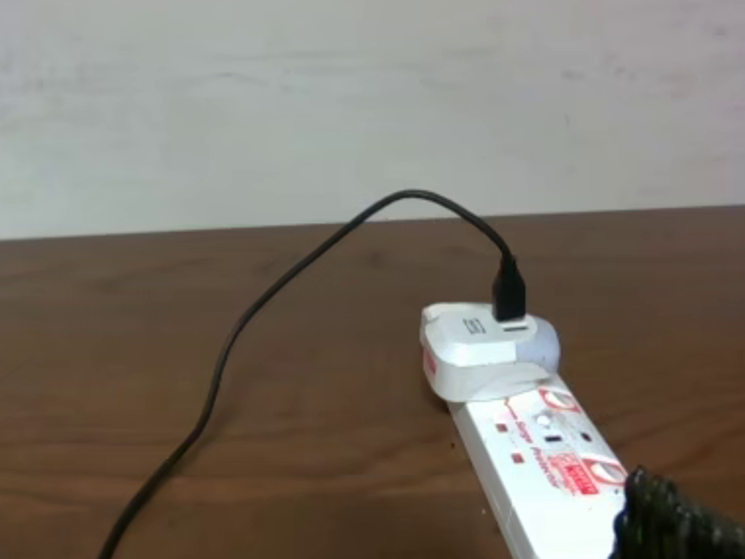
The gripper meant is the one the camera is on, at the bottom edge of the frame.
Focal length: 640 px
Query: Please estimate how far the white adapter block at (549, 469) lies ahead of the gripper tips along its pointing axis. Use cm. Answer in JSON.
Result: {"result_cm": 17.0}
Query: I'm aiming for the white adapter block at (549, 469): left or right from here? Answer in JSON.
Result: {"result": "right"}
